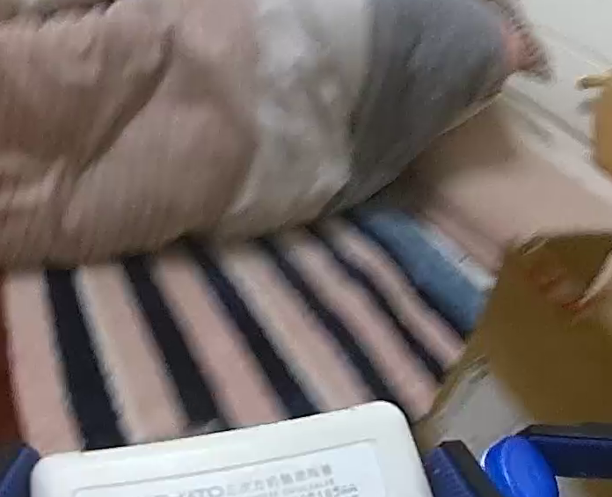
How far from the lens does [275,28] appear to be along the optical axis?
47.9 centimetres

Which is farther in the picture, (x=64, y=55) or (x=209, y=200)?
(x=209, y=200)

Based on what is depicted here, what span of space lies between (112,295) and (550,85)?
0.948 metres

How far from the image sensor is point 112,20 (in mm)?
413

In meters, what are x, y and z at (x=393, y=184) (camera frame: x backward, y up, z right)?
(-0.716, 0.086, 0.118)

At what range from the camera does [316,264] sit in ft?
1.768

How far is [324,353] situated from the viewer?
1.411ft

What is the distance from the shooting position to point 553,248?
12.07 inches

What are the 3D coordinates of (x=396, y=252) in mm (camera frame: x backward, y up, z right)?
(-599, -3, 101)

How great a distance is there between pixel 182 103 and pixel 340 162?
0.191 meters

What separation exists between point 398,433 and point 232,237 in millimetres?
428

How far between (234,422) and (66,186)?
24.1 centimetres

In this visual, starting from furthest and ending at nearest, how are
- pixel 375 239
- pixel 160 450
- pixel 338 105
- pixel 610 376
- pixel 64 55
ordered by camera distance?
pixel 375 239, pixel 338 105, pixel 64 55, pixel 610 376, pixel 160 450

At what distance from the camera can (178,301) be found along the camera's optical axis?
44.1 cm

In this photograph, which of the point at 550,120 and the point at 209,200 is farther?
the point at 550,120

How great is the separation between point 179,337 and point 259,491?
31.8 cm

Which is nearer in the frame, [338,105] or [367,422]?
[367,422]

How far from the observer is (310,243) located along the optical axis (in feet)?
1.871

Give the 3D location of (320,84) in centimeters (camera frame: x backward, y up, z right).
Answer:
(-51.3, 16.0, 1.7)

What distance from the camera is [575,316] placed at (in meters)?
0.245

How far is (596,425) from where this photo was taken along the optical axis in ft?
0.517

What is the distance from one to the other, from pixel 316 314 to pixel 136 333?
157 millimetres

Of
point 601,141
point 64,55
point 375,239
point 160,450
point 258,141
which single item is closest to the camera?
point 160,450
